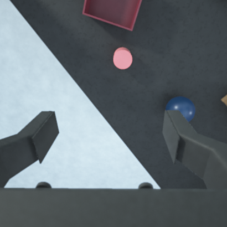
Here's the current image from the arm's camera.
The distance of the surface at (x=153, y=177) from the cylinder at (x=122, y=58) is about 41.5 cm.
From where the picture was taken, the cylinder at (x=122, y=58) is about 33.2 cm away.
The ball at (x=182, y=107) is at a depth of 35.9 cm.
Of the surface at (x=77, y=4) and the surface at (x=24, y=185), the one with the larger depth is the surface at (x=24, y=185).
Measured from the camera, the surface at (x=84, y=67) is 38.0 cm away.
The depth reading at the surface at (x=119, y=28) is 33.6 cm.
